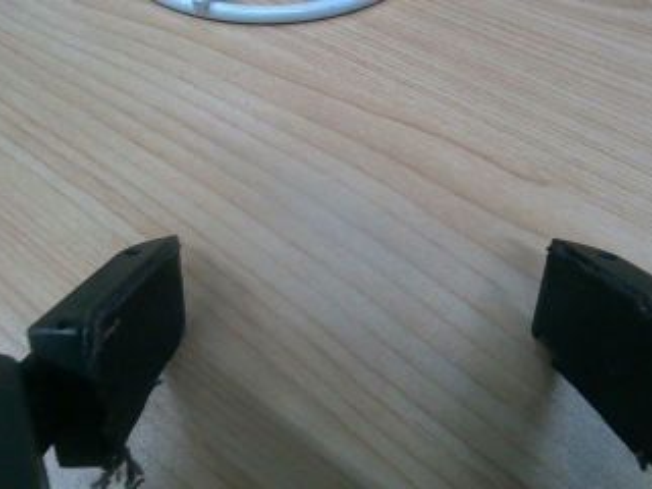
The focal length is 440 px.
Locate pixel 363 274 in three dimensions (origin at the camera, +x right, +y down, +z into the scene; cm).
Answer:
(1.0, 0.8, 11.4)

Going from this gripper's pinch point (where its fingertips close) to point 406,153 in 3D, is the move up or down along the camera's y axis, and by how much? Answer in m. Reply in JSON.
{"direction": "up", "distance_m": 0.033}

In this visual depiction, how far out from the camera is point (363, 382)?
0.335 feet

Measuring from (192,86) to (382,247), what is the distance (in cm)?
8.2

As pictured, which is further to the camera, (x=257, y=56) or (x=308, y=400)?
(x=257, y=56)

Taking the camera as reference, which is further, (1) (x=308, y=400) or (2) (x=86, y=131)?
(2) (x=86, y=131)

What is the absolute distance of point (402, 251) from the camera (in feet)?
0.384

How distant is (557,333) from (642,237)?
0.153 feet

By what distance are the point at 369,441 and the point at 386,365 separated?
1.7 cm

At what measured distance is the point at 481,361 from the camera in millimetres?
105

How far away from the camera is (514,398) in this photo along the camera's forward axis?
10.1 centimetres

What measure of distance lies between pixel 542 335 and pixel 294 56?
11.3 cm

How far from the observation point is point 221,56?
0.148 meters

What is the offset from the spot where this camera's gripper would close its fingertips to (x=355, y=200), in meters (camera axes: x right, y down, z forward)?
(0.002, -0.019, 0.011)

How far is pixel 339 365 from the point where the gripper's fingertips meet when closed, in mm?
24

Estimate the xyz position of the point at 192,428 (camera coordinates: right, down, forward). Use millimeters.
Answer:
(-29, 41, 97)

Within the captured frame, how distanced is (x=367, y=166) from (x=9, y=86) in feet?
0.398

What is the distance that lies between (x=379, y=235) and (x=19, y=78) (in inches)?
5.15

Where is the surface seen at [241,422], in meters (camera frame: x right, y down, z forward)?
(-0.019, 0.040, 0.098)

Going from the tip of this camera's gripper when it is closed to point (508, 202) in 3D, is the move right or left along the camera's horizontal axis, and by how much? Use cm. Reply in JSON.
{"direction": "right", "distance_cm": 4.4}

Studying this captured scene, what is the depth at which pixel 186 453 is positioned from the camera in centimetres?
9.4

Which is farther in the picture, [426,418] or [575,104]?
[575,104]

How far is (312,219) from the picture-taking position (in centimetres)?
12.0

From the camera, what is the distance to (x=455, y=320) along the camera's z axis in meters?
0.109

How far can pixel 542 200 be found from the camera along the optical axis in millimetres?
124
